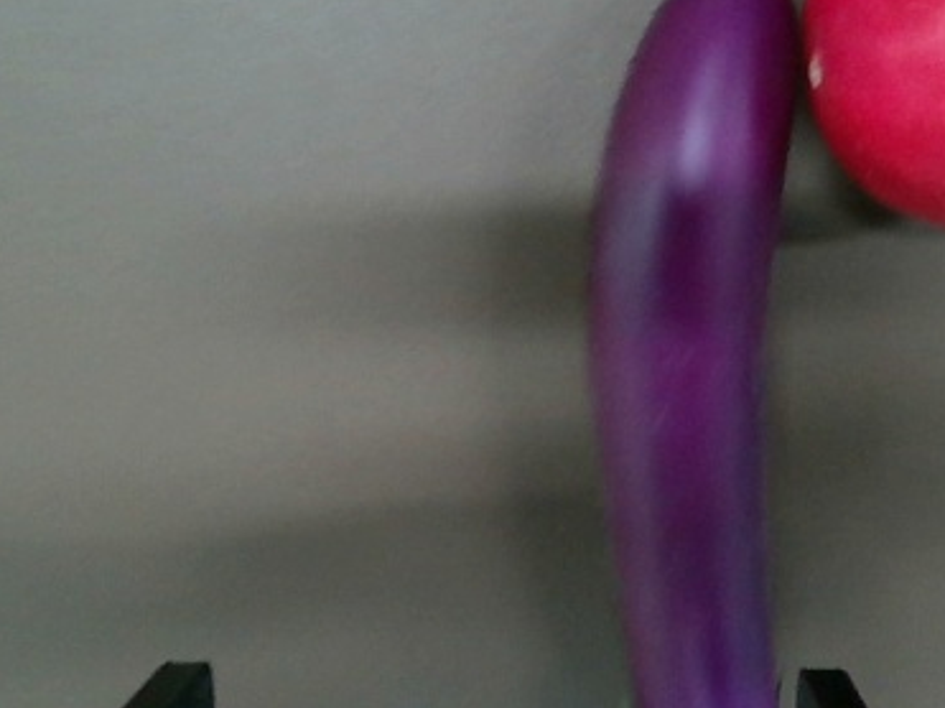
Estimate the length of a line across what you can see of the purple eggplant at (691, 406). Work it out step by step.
Real span ≈ 3.8 cm
Endpoints: (594, 403), (762, 409)
Span in pixels = sqrt((762 - 594)^2 + (409 - 403)^2) = 168 px
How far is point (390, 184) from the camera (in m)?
0.23
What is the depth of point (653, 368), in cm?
21.5
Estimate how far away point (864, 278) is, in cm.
24.4
